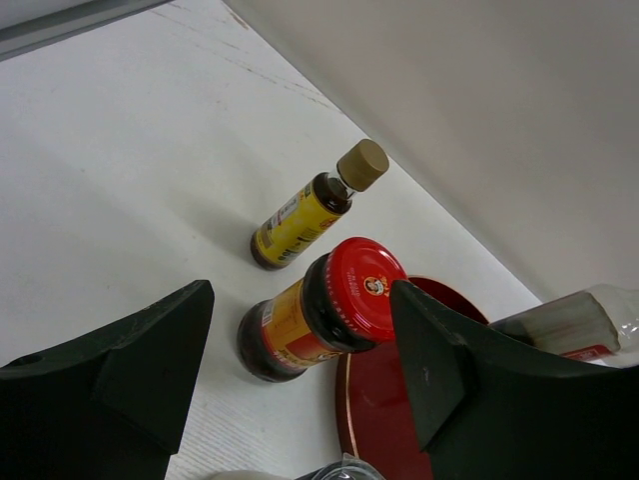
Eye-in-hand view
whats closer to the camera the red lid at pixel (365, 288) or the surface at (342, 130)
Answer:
the red lid at pixel (365, 288)
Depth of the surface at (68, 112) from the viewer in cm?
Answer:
roughly 31.8 cm
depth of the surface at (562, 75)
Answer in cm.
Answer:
roughly 48.3 cm
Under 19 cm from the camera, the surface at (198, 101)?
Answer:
nope
